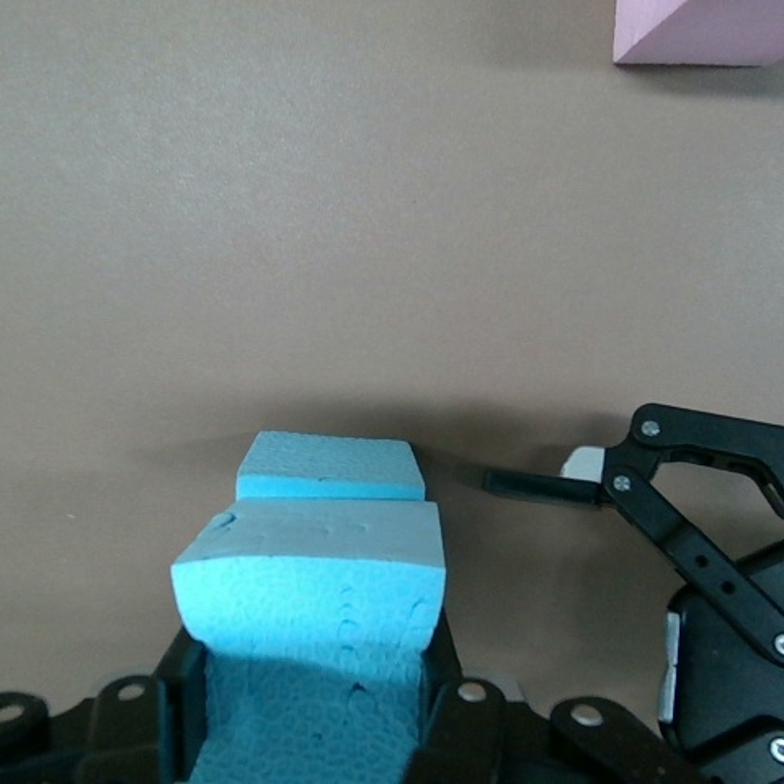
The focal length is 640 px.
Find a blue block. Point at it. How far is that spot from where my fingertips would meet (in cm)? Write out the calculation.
Where the fingertips would meet: pixel (318, 638), depth: about 16.4 cm
Blue block: pixel (285, 464), depth: about 19.7 cm
Forward = object depth - fingertip depth = 19.7 - 16.4 = 3.3 cm
Right of the fingertips: about -1.2 cm
Down from the fingertips: about -4.2 cm
Distance = sqrt(forward^2 + right^2 + down^2) = sqrt(3.3^2 + (-1.2)^2 + (-4.2)^2) = 5.5 cm
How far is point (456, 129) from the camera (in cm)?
23.3
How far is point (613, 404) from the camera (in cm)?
25.5
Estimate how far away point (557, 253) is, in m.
0.24
